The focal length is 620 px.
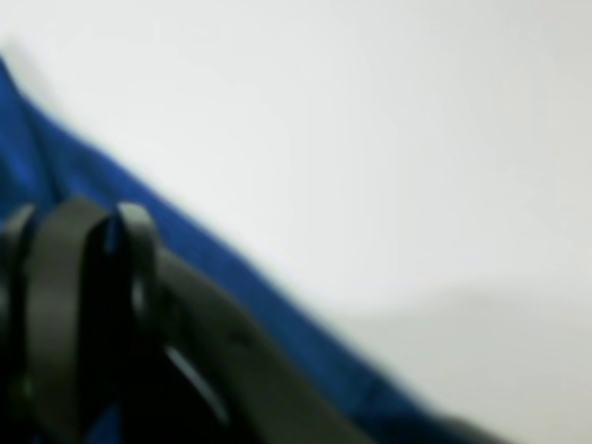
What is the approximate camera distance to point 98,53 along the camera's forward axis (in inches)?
7.31

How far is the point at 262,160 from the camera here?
16.0 cm

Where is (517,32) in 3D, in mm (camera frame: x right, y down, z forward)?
(43, -38, 147)

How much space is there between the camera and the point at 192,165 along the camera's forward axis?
0.167m

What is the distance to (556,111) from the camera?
0.141 meters

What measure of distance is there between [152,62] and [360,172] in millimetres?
70

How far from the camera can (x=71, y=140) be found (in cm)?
18.4

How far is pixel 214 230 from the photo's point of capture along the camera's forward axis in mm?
160

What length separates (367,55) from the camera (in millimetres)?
157

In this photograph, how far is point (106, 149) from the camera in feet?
0.585

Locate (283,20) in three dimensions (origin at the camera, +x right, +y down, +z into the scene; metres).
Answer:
(-0.005, -0.050, 0.166)

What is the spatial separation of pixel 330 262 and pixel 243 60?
0.059 m

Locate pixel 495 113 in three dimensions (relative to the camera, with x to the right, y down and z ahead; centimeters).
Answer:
(3.9, -2.2, 14.5)

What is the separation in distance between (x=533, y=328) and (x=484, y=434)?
23 millimetres

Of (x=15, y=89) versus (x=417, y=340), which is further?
(x=15, y=89)

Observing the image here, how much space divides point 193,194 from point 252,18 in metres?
0.048

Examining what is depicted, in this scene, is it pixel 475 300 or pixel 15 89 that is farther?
pixel 15 89

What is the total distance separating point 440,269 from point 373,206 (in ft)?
0.065

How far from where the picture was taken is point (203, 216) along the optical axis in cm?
16.2

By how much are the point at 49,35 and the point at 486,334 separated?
155 mm
